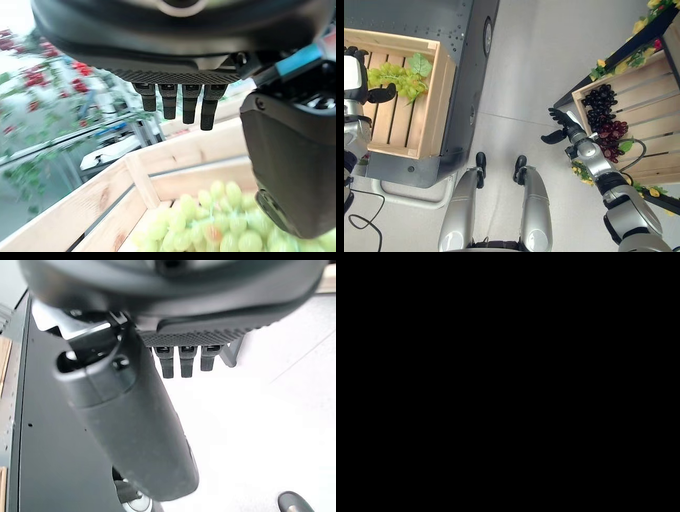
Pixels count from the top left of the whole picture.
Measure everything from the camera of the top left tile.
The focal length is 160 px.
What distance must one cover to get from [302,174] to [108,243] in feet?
1.07

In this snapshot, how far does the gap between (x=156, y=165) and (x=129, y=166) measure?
0.06 metres

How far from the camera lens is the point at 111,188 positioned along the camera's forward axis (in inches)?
12.75

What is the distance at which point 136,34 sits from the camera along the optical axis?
0.05 meters

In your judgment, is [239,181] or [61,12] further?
[239,181]

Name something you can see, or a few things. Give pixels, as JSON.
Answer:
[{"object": "green grapes", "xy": [220, 226]}]

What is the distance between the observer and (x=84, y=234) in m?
0.26

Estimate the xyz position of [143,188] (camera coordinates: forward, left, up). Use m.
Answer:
(0.371, 0.076, -0.132)

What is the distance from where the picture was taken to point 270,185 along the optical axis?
0.08m

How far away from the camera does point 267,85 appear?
2.38 inches

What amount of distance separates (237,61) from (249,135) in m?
0.03

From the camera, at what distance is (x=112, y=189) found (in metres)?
0.32

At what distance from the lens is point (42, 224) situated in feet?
0.72

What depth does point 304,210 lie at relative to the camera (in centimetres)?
7.2

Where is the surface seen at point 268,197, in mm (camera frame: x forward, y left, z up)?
(83, -48, -34)

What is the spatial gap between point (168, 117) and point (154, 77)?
0.316 feet

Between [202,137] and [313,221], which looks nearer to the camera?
[313,221]
